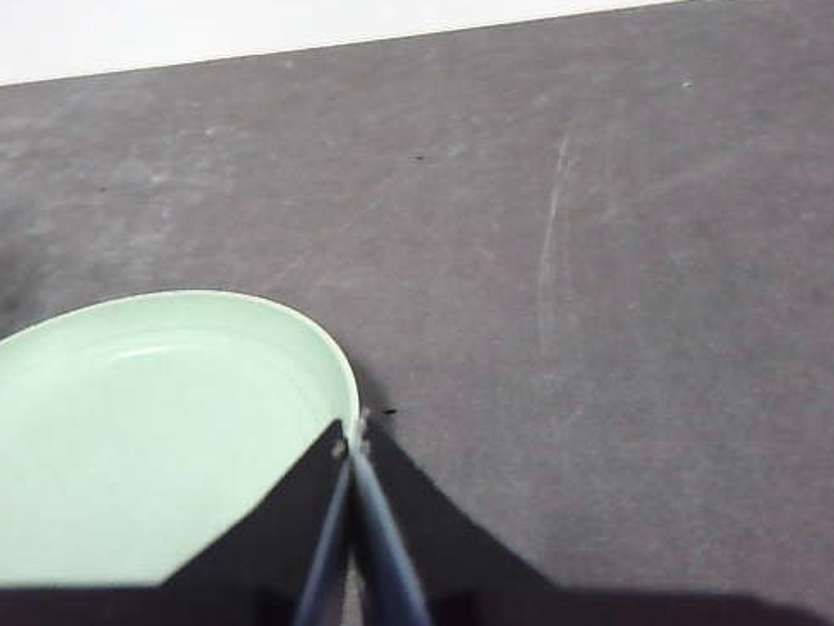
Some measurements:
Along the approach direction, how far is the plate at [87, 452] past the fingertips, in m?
0.154 m along the approach axis.
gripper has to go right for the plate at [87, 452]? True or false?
False
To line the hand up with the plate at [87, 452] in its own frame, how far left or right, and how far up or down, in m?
It's 0.108 m left and 0.104 m down.
